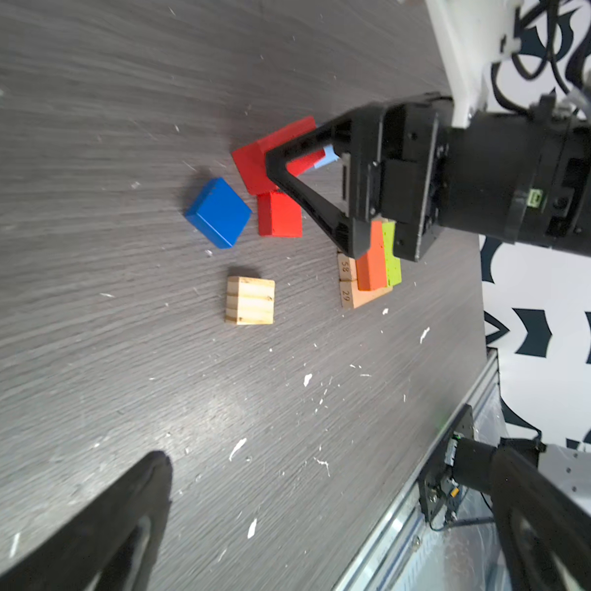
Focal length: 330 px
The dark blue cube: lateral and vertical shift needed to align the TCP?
Left: 6.3 cm / up: 3.3 cm.
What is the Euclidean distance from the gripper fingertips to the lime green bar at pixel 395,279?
Approximately 26.0 cm.
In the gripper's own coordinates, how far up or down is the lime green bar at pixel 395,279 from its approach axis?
Down: 6.2 cm.
